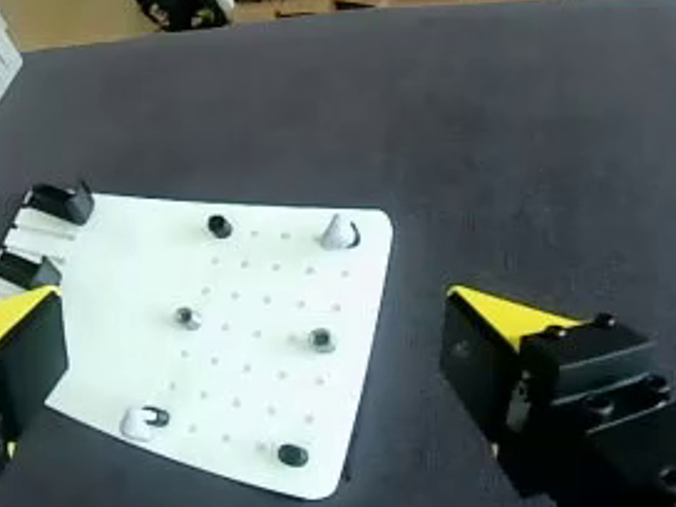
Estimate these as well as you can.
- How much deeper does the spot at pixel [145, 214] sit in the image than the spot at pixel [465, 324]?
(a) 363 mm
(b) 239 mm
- (b) 239 mm
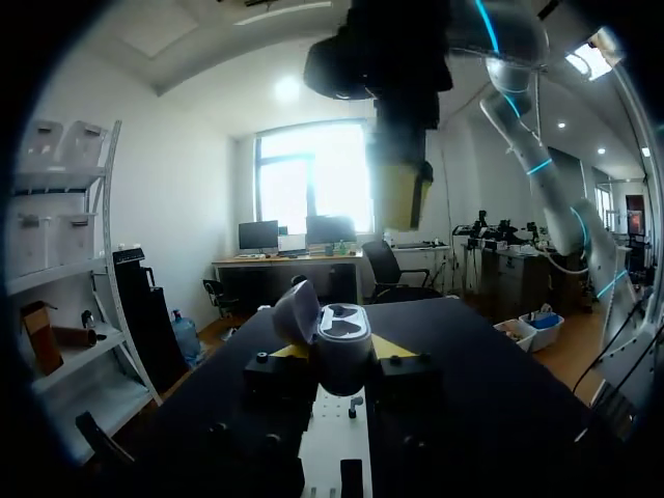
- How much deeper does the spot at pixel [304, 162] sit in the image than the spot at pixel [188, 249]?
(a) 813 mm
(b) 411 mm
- (a) 813 mm
